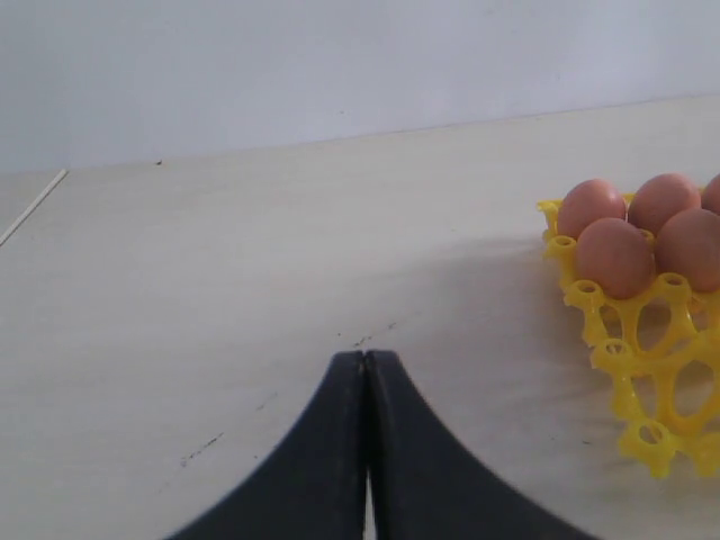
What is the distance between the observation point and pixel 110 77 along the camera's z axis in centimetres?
61.4

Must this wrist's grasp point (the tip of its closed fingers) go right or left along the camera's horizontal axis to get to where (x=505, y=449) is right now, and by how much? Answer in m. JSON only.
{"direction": "right", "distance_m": 0.076}

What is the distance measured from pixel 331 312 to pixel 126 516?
177 millimetres

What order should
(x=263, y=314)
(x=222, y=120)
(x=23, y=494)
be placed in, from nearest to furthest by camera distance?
(x=23, y=494)
(x=263, y=314)
(x=222, y=120)

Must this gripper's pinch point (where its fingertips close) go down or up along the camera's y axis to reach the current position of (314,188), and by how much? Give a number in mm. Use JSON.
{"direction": "up", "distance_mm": 91}

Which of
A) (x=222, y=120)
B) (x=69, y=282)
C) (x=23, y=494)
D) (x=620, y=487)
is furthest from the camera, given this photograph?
(x=222, y=120)

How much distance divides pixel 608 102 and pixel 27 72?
0.664m

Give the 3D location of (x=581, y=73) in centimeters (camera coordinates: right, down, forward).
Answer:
(26.0, -20.0, 65.1)

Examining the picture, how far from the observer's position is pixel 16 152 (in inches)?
25.88

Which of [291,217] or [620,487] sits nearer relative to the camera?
[620,487]

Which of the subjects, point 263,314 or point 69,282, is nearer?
point 263,314

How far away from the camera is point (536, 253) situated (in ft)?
1.428

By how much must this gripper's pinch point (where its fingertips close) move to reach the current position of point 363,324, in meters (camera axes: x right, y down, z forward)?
(0.003, 0.024, 0.266)

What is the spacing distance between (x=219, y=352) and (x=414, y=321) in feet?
0.442

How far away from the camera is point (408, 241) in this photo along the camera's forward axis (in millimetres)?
468

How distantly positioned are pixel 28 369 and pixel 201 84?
360 mm

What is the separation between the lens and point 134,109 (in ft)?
2.086

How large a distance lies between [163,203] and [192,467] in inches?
13.27

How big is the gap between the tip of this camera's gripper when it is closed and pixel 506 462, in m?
0.199

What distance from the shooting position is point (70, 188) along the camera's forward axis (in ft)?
2.059

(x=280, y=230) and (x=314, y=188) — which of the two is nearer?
(x=280, y=230)

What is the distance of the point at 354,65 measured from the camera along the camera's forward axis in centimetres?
62.6

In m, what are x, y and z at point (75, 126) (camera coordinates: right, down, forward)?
(-0.325, -0.137, 0.644)

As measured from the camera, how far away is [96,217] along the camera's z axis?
1.851ft

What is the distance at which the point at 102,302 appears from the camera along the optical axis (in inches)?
17.45

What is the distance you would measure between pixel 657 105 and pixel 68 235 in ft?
2.204

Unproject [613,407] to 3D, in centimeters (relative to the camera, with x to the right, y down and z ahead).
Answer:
(12.8, 8.2, 28.0)
